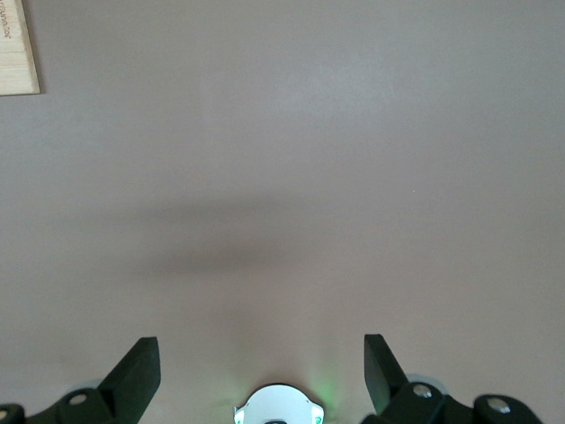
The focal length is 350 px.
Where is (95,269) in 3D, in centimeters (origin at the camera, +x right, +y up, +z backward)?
(-36.3, -11.2, -67.5)

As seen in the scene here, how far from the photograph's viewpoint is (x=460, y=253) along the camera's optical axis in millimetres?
654

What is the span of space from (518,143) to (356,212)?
309 mm

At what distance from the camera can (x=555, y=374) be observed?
2.312ft

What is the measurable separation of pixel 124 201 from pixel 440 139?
0.582 metres

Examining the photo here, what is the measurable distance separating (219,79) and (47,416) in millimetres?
571

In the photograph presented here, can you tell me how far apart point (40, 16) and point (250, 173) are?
430 mm

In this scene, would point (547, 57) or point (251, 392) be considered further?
point (251, 392)

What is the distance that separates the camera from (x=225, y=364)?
71.6 centimetres

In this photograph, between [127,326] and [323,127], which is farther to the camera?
[127,326]

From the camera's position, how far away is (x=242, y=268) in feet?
2.196

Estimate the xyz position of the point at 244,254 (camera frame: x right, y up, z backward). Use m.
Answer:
(-0.073, -0.080, -0.663)

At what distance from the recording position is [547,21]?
22.22 inches

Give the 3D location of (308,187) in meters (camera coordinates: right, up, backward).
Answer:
(0.047, 0.044, -0.633)

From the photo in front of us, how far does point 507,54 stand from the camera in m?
0.577

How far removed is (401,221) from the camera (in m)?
0.643

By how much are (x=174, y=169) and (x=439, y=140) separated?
0.474 meters

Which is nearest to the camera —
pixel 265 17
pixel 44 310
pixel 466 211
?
pixel 265 17

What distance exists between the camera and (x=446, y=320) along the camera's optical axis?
0.684 meters

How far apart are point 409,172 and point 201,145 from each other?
375mm

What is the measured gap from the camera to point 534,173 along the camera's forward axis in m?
0.618

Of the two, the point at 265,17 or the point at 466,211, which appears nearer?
the point at 265,17

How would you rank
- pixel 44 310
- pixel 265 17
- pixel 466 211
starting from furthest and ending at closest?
pixel 44 310, pixel 466 211, pixel 265 17
